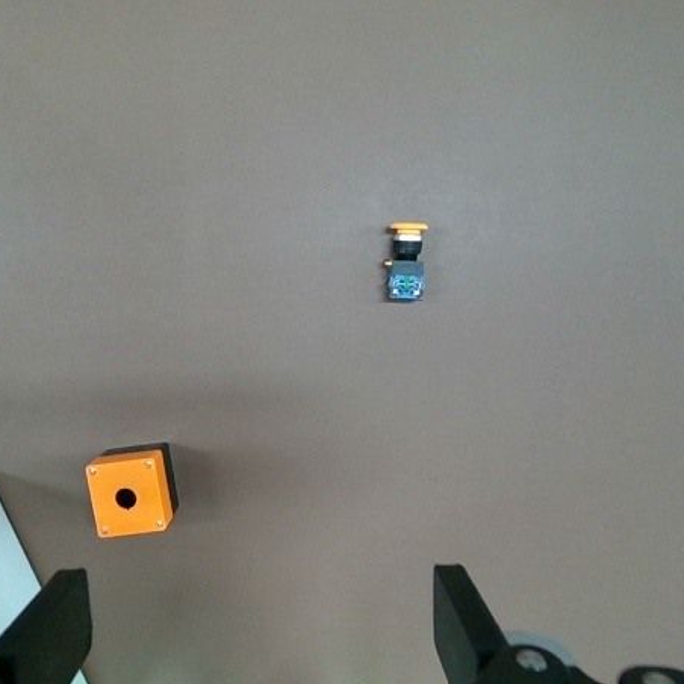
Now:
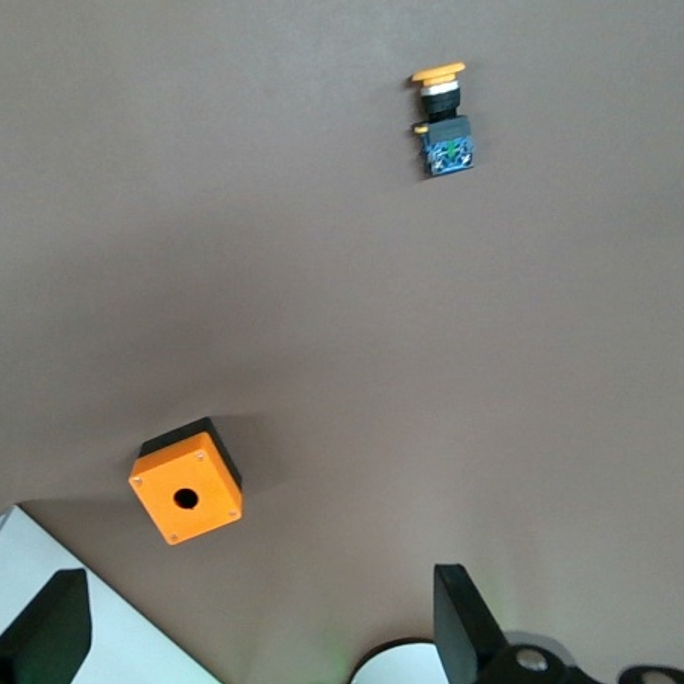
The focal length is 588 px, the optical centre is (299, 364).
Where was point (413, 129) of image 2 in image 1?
[384, 262]
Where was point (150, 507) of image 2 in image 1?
[94, 497]
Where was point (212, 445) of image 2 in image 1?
[161, 460]
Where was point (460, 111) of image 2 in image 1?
[420, 258]
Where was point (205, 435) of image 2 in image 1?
[158, 451]
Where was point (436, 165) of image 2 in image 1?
[393, 291]
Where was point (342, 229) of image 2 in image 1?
[314, 321]
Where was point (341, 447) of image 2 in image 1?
[268, 502]
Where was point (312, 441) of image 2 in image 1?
[246, 489]
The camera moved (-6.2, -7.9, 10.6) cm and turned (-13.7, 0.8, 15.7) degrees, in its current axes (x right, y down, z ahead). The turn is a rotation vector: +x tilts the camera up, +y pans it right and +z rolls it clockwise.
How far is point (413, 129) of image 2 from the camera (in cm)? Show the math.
In image 1: (384, 262)
Lens distortion: small
Without the rotation = (384, 262) rotated by (13.7, -0.8, -15.7) degrees = (329, 90)
Shift in x = 329 - 413 = -84 px
Pixels from centre = 329 - 299 = 30 px
Depth = (focal length * move right - pixels from centre * move ahead) / shift = (588 * (-6.2) - 30 * 10.6) / (-84) = (-3645.6 - 318) / (-84) = -3963.6 / (-84) = 47.2 cm
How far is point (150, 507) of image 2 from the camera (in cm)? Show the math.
In image 1: (94, 497)
Lens distortion: small
Without the rotation = (94, 497) rotated by (13.7, -0.8, -15.7) degrees = (116, 406)
Shift in y = 406 - 507 = -101 px
Pixels from centre = 406 - 364 = 42 px
Depth = (focal length * move down - pixels from centre * move ahead) / shift = (588 * (-7.9) - 42 * 10.6) / (-101) = (-4645.2 - 445.2) / (-101) = -5090.4 / (-101) = 50.4 cm
